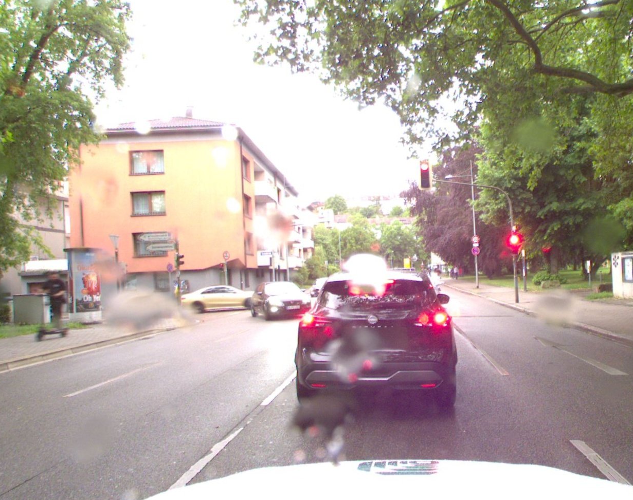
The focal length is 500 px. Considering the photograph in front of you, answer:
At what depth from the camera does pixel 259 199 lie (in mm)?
43475

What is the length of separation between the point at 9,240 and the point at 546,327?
17682 millimetres

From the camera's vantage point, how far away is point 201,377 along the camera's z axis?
27.0 feet

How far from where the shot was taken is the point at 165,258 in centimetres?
3580

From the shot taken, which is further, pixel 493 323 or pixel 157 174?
pixel 157 174

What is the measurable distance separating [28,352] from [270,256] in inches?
1119

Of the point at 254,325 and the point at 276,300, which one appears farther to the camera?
the point at 276,300

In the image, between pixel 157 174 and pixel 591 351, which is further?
pixel 157 174

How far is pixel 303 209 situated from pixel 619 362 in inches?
2554

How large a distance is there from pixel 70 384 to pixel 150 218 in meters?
28.3

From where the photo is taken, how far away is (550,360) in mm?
8032

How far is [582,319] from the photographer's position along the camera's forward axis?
43.6ft

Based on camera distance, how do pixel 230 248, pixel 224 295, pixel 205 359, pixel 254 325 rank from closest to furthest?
pixel 205 359 → pixel 254 325 → pixel 224 295 → pixel 230 248

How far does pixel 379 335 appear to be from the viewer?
516 centimetres

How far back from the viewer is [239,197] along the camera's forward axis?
1426 inches

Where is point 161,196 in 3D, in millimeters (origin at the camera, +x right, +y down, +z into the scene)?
(-10278, -3530, 36387)

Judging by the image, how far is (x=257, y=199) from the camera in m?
43.3

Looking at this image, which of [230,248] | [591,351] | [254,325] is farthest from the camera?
[230,248]

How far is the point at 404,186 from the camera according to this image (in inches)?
2534

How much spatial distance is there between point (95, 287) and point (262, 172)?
2446 centimetres

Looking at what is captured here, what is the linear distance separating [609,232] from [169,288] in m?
29.3

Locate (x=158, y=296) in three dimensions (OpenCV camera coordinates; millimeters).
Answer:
(-10449, 3221, 35943)

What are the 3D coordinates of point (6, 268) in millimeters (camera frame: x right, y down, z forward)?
(-11337, 742, 20612)
